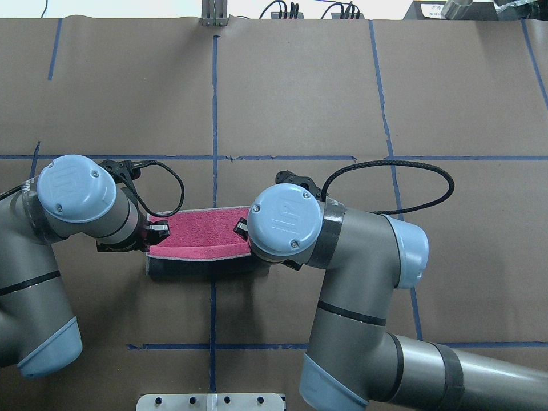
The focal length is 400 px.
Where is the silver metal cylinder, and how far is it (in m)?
(453, 9), 1.079 m
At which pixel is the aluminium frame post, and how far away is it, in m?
(214, 12), 0.989 m
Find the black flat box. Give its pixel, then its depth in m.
(418, 10), 1.109 m
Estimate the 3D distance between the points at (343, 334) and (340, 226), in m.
0.112
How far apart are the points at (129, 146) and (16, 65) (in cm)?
37.3
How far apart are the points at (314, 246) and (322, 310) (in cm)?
7.2
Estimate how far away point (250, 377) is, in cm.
73.9
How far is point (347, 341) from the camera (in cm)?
41.3
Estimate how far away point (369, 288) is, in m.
0.420
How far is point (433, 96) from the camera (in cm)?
96.5
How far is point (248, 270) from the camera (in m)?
0.804
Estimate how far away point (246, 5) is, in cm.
119.4
